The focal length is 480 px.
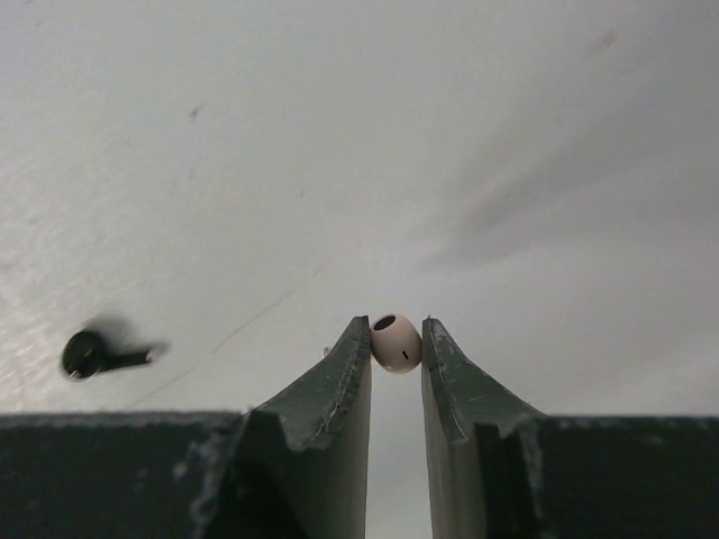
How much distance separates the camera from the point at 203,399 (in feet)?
0.68

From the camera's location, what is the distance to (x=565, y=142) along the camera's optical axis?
155 mm

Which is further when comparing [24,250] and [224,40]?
[24,250]

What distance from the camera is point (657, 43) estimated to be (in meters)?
0.14

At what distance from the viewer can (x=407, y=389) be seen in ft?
0.68

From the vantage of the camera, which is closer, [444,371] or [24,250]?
[444,371]

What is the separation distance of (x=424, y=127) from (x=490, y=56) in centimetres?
2.9

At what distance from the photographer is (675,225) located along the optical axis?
0.556ft

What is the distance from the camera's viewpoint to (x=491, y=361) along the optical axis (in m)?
0.20

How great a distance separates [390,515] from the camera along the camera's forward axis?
0.25m

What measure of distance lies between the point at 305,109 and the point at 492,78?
0.06m

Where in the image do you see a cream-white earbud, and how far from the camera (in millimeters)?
(396,344), 140 millimeters

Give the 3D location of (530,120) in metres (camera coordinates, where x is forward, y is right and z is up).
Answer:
(0.152, 0.055, 0.048)

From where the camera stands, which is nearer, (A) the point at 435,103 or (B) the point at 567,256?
(A) the point at 435,103

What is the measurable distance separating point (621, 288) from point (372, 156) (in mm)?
112

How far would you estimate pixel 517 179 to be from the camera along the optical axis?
0.530ft

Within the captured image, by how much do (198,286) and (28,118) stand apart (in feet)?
0.23

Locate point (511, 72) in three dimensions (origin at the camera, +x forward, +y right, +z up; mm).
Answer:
(145, 47, 61)
